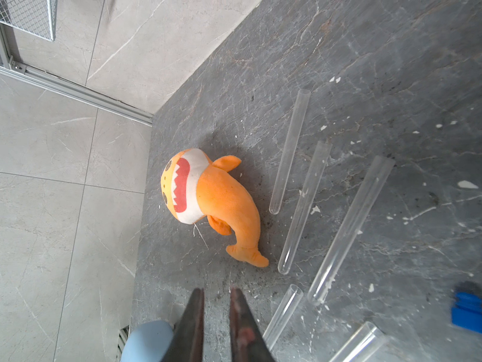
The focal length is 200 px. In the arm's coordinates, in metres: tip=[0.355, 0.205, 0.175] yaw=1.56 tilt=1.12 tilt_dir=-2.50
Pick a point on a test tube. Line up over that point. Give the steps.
Test tube: at (381, 167)
Spot straight below the gripper: (354, 277)
Error right in the picture ≈ 0.042 m
Error up in the picture ≈ 0.087 m
Picture right, in the arm's axes = (cos(yaw), sin(yaw)) = (cos(1.56), sin(1.56)) = (0.011, 1.000)
Picture up, in the arm's axes = (-sin(yaw), cos(yaw)) = (-1.000, 0.011)
Move = error right × picture right + error up × picture up = 0.042 × (0.011, 1.000) + 0.087 × (-1.000, 0.011) = (-0.087, 0.043) m
Goal = tip + move = (0.355, 0.205) + (-0.087, 0.043) = (0.268, 0.248) m
Length of the move = √((-0.087)² + 0.043²) = 0.097 m
Already lined up (within 0.02 m)? 0.097 ≥ 0.02, so no
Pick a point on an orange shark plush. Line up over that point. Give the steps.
Orange shark plush: at (200, 190)
Spot straight below the gripper: (354, 277)
Error right in the picture ≈ -0.154 m
Error up in the picture ≈ 0.100 m
Picture right, in the arm's axes = (cos(yaw), sin(yaw)) = (cos(1.56), sin(1.56)) = (0.011, 1.000)
Picture up, in the arm's axes = (-sin(yaw), cos(yaw)) = (-1.000, 0.011)
Move = error right × picture right + error up × picture up = -0.154 × (0.011, 1.000) + 0.100 × (-1.000, 0.011) = (-0.102, -0.153) m
Goal = tip + move = (0.355, 0.205) + (-0.102, -0.153) = (0.253, 0.052) m
Length of the move = √((-0.102)² + (-0.153)²) = 0.184 m
Already lined up (within 0.02 m)? 0.184 ≥ 0.02, so no
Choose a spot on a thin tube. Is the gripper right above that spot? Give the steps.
Thin tube: at (302, 98)
Spot straight below the gripper: (354, 277)
Error right in the picture ≈ -0.016 m
Error up in the picture ≈ 0.191 m
Picture right, in the arm's axes = (cos(yaw), sin(yaw)) = (cos(1.56), sin(1.56)) = (0.011, 1.000)
Picture up, in the arm's axes = (-sin(yaw), cos(yaw)) = (-1.000, 0.011)
Move = error right × picture right + error up × picture up = -0.016 × (0.011, 1.000) + 0.191 × (-1.000, 0.011) = (-0.191, -0.014) m
Goal = tip + move = (0.355, 0.205) + (-0.191, -0.014) = (0.164, 0.191) m
Length of the move = √((-0.191)² + (-0.014)²) = 0.192 m
Lined up (within 0.02 m)? 0.192 ≥ 0.02, so no
